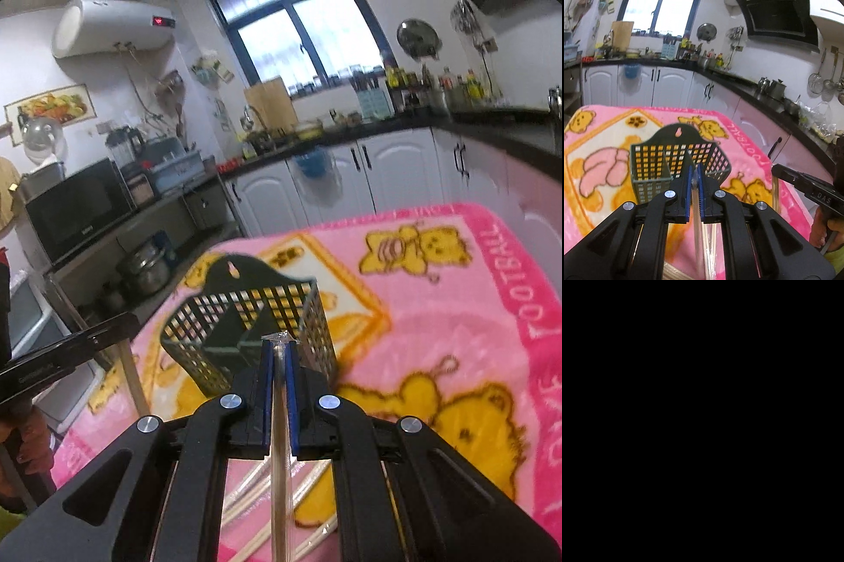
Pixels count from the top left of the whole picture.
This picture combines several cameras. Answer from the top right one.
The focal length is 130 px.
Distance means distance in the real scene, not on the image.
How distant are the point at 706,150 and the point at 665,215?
233 mm

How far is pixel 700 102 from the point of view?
123.2 centimetres

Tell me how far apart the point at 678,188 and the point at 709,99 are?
1066 mm

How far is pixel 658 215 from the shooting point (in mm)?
59

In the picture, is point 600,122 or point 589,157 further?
point 600,122

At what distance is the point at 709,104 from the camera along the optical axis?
3.577ft

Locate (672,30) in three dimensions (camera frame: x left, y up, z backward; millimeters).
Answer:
(414, 1555, -1367)

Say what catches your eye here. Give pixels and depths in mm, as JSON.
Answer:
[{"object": "basket", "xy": [679, 159], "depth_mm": 273}]

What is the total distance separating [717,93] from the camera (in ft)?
3.172

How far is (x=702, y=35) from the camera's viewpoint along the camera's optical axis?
1.484 metres

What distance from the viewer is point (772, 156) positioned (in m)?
0.562

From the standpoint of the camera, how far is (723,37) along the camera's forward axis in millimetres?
1577

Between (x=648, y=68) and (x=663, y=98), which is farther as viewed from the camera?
(x=663, y=98)

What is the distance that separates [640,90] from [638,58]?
35.0 centimetres

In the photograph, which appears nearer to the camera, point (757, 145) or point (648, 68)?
point (757, 145)

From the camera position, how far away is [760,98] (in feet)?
2.143

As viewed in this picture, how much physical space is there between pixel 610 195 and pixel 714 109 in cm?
91.3

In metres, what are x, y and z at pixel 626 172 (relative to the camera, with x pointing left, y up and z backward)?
(0.189, -0.083, -0.280)
